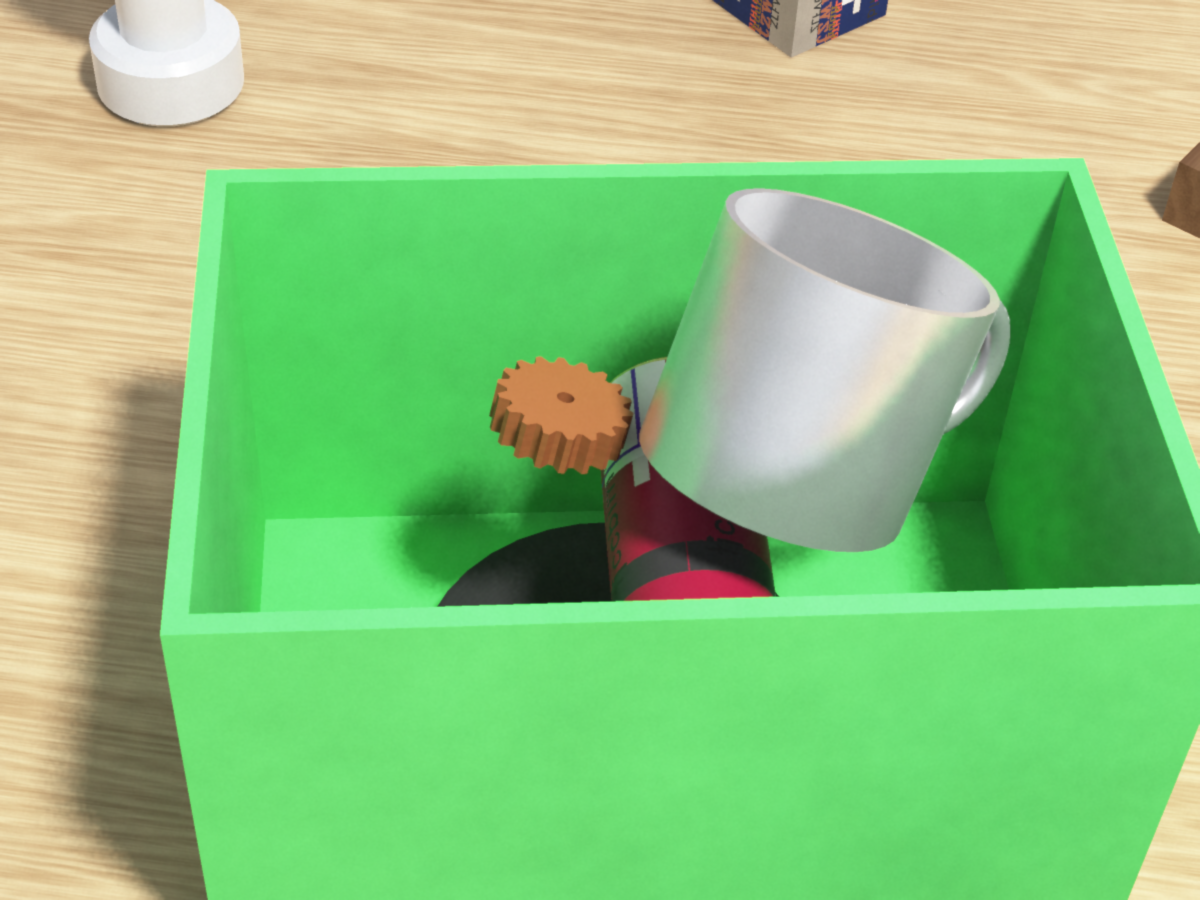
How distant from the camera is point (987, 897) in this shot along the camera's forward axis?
0.681m

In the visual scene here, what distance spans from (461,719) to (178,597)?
8.8cm

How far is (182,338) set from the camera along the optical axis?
88.3 centimetres

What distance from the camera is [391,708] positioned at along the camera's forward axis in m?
0.585

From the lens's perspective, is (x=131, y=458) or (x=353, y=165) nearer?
(x=131, y=458)

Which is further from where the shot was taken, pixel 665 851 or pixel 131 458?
pixel 131 458

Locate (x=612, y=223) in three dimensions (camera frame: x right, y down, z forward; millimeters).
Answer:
(4, -78, 714)

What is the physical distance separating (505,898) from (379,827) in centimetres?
5.7

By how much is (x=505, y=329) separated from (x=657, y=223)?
7.1 centimetres

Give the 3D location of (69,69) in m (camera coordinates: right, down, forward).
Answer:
(-0.260, -0.186, 1.013)

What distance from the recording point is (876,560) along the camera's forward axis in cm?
80.6

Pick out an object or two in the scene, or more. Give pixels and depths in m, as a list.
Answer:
- gear [560,415]: 0.669 m

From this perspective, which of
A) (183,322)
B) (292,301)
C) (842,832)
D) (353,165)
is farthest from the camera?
(353,165)

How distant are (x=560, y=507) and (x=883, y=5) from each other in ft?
1.275

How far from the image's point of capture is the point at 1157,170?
3.249 feet

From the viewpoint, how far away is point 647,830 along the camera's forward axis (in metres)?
0.639

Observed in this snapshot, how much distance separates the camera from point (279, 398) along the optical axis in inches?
30.03

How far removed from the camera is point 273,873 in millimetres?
641
